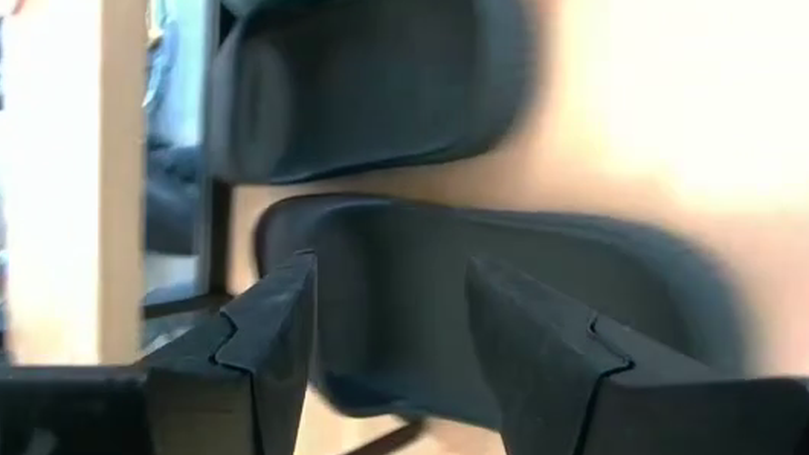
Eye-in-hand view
The Euclidean distance from the gripper fingertips to the black slide near [374, 81] is 110 mm.
